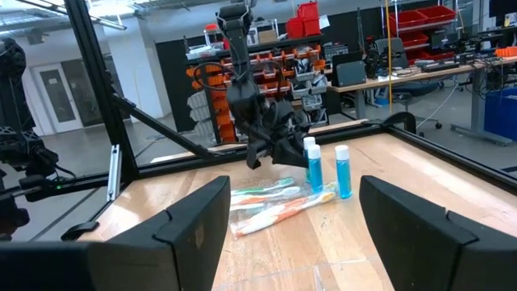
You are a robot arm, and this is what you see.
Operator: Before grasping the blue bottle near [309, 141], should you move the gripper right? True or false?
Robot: True
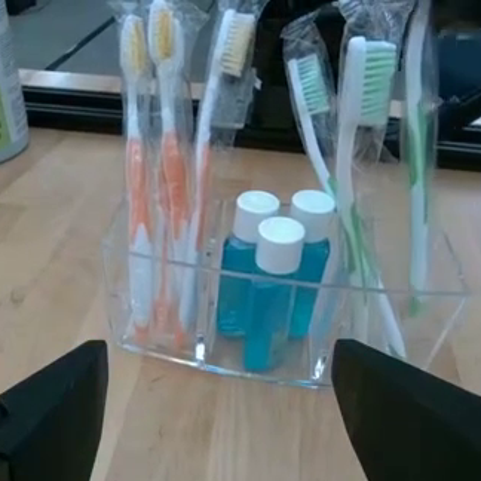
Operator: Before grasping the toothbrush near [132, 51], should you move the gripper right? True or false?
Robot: False
